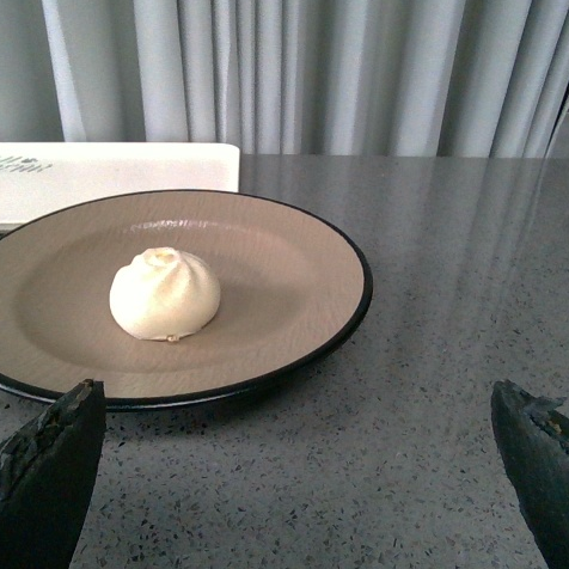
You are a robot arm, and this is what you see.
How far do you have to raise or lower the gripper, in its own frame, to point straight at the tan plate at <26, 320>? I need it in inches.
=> down 2.8
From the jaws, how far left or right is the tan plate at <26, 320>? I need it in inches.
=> left 5.0
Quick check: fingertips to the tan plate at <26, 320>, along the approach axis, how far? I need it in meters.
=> 0.132
